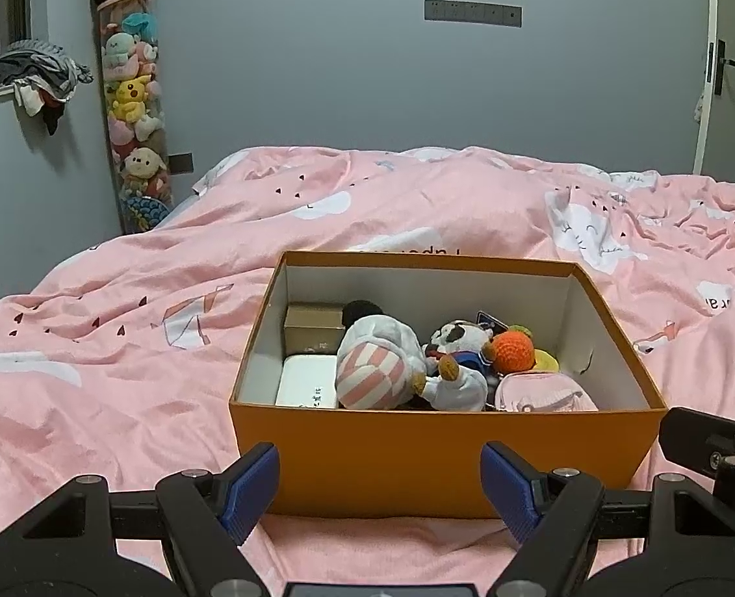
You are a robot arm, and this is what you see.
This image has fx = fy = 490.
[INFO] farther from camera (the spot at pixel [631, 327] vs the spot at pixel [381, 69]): the spot at pixel [381, 69]
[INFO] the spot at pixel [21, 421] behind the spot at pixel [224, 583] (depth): 8.9 inches
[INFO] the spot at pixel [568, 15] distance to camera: 67.2 inches
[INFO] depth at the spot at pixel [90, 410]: 13.8 inches
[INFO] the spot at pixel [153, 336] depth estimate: 19.8 inches
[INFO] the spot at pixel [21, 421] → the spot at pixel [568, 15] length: 87.8 inches
